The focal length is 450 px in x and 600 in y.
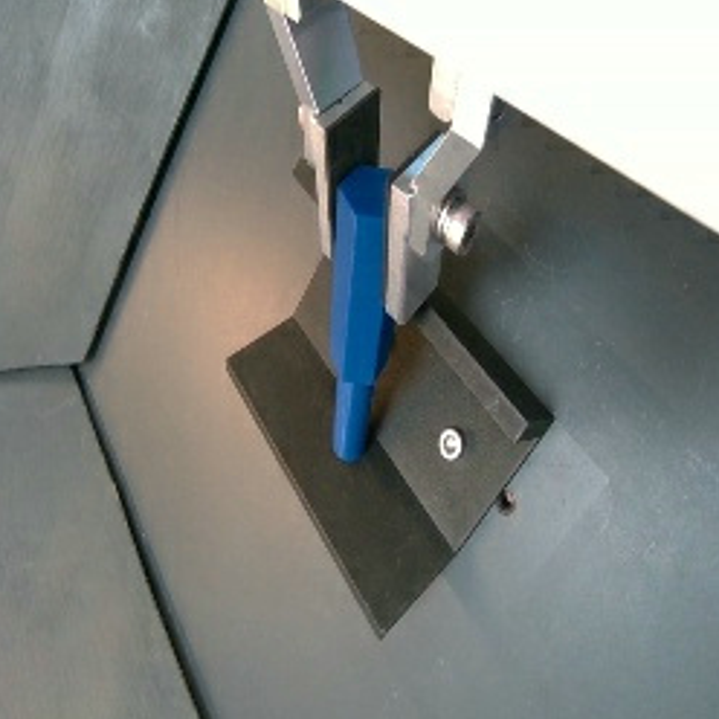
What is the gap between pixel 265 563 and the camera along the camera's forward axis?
252 millimetres

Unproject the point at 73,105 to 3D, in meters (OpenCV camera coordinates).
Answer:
(-0.189, -0.126, 0.294)

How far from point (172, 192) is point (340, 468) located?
0.678ft

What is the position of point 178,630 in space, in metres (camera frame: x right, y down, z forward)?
(-0.117, 0.131, 0.288)

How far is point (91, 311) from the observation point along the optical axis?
0.340 meters

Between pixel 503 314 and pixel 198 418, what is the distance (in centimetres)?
19.5

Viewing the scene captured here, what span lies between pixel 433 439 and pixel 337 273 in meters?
0.075

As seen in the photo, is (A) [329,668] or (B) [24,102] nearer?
(A) [329,668]

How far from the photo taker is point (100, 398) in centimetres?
35.0

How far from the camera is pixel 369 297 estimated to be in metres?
0.150

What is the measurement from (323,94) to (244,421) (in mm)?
171

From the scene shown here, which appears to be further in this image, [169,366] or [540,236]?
[169,366]

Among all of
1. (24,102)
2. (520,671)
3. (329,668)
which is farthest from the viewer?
(24,102)

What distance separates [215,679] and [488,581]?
0.178 m

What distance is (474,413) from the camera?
0.612 ft

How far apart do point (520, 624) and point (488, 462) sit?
0.050 m

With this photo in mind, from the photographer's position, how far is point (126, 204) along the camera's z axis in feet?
1.036

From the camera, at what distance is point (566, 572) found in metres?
0.172

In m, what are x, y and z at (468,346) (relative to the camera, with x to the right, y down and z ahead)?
(0.036, -0.003, 0.153)

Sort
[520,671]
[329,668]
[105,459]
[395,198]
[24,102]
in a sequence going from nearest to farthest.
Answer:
[395,198] → [520,671] → [329,668] → [24,102] → [105,459]

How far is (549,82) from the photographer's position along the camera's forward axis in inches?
2.49

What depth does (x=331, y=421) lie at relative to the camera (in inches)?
8.34

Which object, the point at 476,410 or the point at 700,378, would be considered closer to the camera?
the point at 700,378
